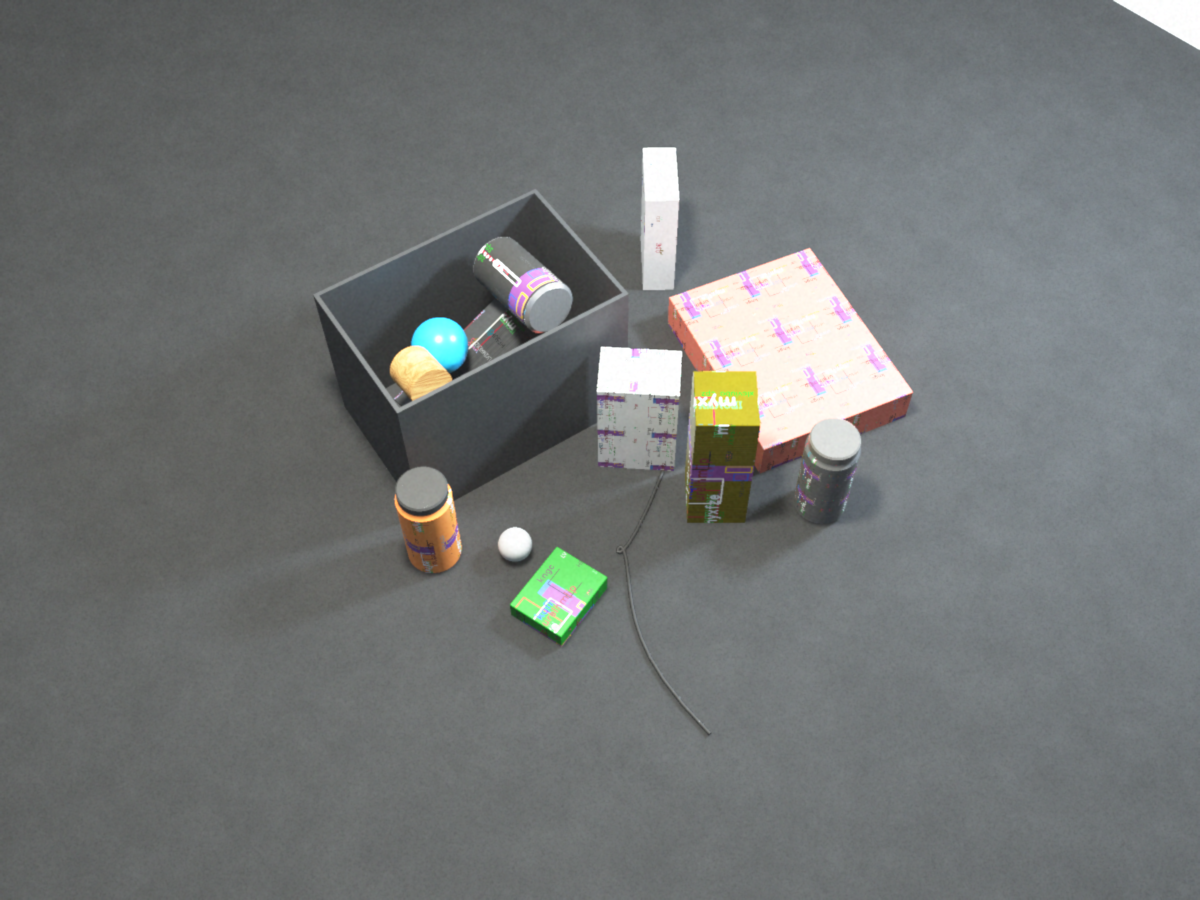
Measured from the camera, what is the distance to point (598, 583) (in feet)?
5.076

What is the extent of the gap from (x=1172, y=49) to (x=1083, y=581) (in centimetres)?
98.7

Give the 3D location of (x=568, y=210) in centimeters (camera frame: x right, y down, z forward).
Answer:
(-4.5, -34.0, 191.0)

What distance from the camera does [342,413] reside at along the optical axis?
67.57 inches

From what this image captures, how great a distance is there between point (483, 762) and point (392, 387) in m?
0.522

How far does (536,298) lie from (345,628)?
437mm

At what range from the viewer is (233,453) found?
168.3 cm

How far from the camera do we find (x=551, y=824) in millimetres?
1418

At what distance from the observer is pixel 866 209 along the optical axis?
1907mm

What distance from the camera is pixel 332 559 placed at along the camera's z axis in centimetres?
159.8

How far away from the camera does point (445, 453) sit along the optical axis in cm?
155.6

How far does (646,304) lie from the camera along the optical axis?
5.948 ft

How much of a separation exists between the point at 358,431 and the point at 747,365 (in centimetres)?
49.7

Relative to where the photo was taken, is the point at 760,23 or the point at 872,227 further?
the point at 760,23

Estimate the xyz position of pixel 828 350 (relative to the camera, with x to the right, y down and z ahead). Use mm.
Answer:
(288, -125, 1699)

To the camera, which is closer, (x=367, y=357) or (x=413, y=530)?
(x=413, y=530)
